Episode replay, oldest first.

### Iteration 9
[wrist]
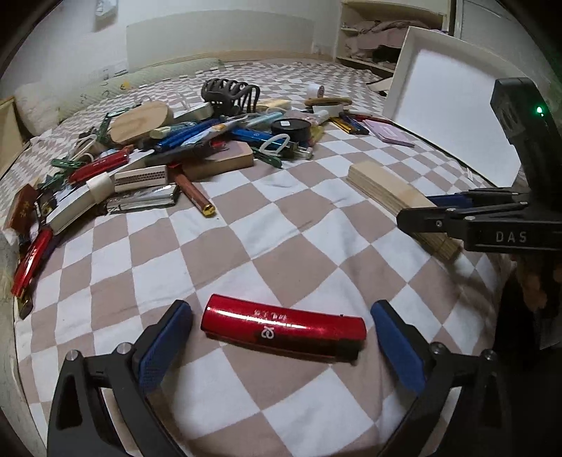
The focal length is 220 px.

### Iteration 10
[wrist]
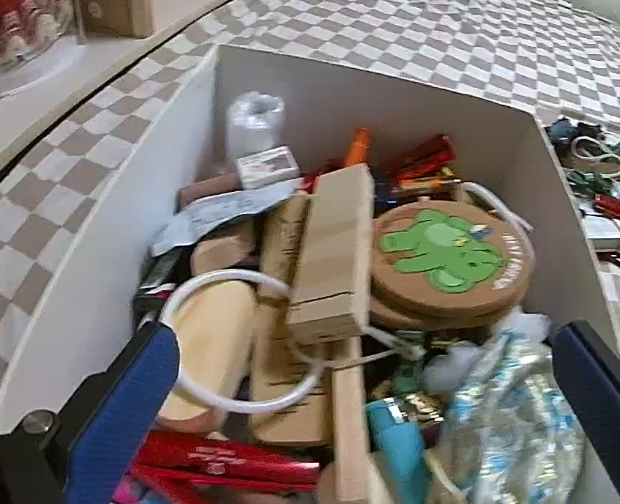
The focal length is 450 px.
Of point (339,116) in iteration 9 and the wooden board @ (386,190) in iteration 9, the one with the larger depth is point (339,116) in iteration 9.

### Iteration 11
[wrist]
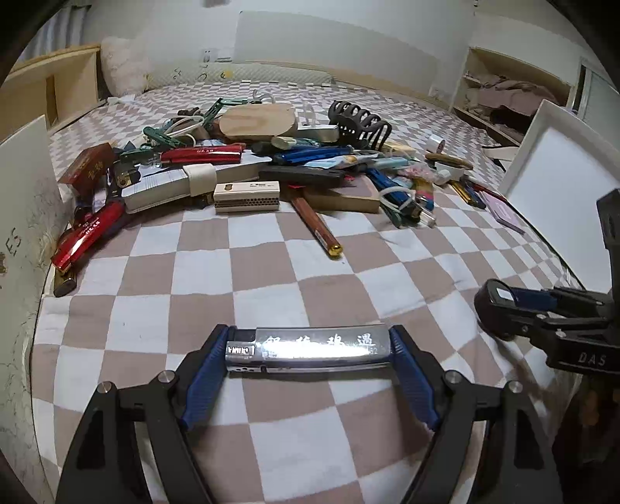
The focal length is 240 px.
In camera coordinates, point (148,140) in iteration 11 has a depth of 0.23 m.
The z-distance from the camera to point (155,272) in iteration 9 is 0.12 m.

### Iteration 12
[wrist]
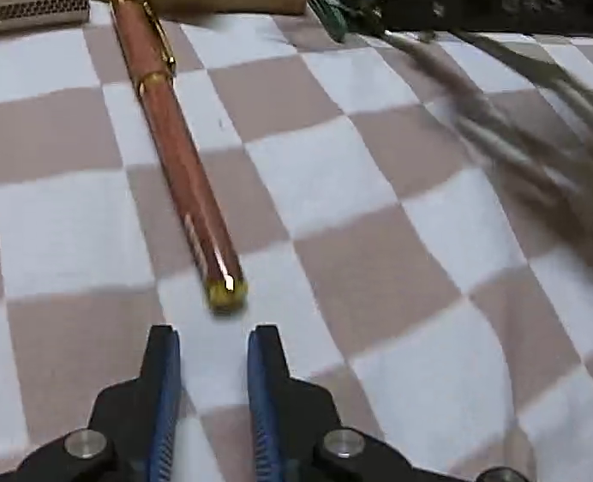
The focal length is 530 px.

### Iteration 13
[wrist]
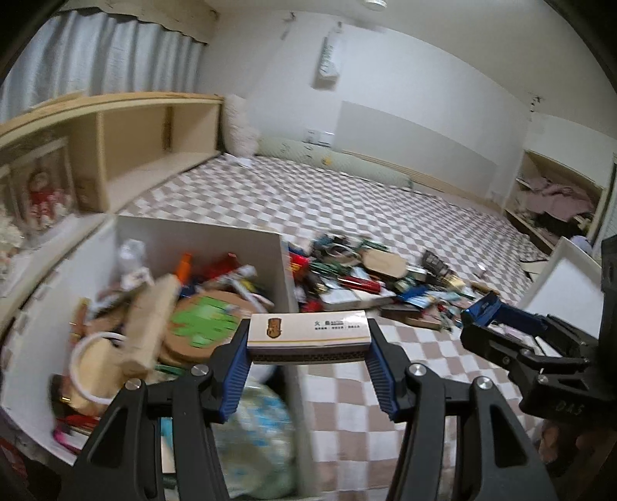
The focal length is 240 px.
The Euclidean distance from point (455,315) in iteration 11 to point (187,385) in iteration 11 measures 0.16 m.
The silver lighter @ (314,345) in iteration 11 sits 0.10 m from the camera.
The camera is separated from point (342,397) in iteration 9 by 0.08 m.
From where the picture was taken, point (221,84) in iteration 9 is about 0.24 m away.
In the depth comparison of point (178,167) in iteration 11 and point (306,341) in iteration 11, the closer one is point (306,341) in iteration 11.
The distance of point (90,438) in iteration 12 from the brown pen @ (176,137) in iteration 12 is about 0.10 m.
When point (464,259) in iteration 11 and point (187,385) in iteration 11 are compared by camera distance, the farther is point (464,259) in iteration 11.
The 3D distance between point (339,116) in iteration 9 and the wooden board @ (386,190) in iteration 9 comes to 0.25 m.
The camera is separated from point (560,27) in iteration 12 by 0.13 m.
